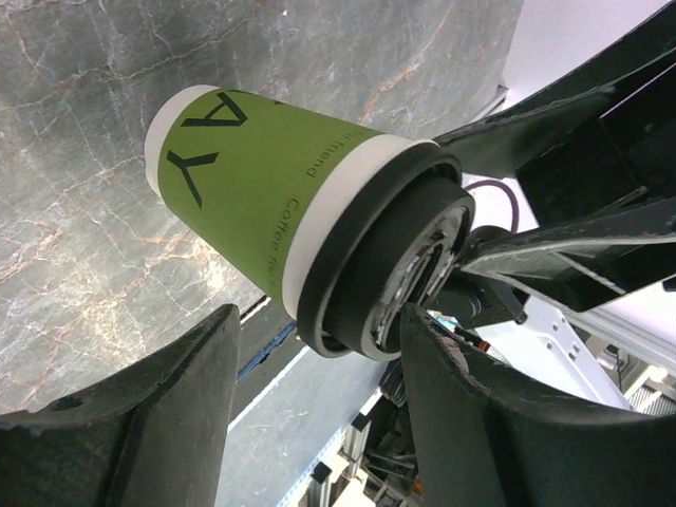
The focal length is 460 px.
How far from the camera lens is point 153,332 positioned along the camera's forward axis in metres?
0.26

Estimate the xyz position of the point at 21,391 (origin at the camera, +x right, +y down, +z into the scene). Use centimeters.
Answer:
(-14.6, 6.4, 20.4)

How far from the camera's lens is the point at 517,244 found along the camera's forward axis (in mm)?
179

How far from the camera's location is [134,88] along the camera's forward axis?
18.0 cm

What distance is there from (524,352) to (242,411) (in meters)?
0.25

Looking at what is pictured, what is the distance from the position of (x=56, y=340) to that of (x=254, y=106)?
0.14m

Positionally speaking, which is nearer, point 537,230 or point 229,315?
point 229,315

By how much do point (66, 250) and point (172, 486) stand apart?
0.475 ft

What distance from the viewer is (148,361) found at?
9.5cm

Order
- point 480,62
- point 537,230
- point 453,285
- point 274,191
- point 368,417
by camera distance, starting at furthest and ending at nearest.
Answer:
point 368,417 > point 480,62 > point 453,285 > point 537,230 > point 274,191

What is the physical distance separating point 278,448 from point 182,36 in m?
0.48

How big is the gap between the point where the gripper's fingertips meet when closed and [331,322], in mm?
5

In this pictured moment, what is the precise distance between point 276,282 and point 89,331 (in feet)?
0.41

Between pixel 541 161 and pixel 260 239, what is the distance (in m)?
0.16

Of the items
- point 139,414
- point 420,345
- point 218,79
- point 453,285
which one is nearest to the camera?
point 139,414

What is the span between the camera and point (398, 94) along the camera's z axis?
370 mm

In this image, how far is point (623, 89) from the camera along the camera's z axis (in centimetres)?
19.8

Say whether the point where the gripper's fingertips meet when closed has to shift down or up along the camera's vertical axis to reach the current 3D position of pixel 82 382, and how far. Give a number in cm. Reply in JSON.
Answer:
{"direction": "down", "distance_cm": 4.9}

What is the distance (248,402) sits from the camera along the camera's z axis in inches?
16.04

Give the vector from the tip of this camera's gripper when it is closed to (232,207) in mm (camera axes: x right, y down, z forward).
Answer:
(-30, -35, 11)

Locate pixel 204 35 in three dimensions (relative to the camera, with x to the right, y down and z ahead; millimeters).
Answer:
(-58, -94, 195)

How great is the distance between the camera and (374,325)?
0.487ft

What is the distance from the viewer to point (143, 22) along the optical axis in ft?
0.56

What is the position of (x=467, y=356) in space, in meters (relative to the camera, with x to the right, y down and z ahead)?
(0.027, 0.022, 0.098)

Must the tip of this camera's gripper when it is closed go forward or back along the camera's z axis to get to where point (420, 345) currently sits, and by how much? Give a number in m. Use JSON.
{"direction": "back", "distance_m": 0.033}

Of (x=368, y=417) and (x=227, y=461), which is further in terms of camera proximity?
(x=368, y=417)

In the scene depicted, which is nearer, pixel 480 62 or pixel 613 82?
pixel 613 82
